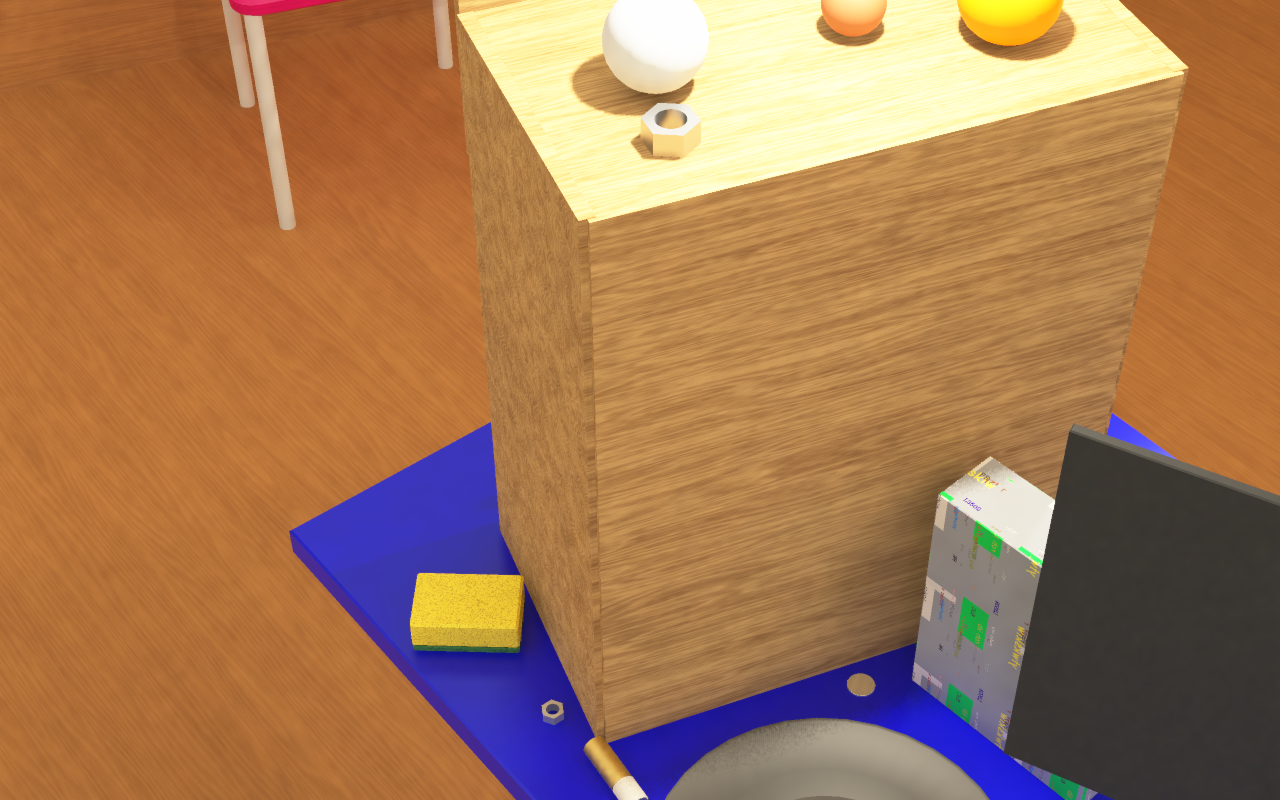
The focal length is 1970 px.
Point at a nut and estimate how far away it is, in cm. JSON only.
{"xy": [553, 717], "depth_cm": 151.3}
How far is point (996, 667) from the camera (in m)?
1.449
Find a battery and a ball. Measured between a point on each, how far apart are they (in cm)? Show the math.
Battery: pixel (613, 770), depth ~ 146.6 cm
Ball: pixel (655, 43), depth ~ 119.6 cm
Offset in the image plane ~ 49.3 cm
Depth offset = 146.6 - 119.6 = 27.0 cm
Straight-line distance = sqrt(offset in the image plane**2 + depth offset**2) = sqrt(49.3**2 + 27.0**2) = 56.2 cm
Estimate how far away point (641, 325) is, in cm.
122.3
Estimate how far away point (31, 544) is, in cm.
288.0
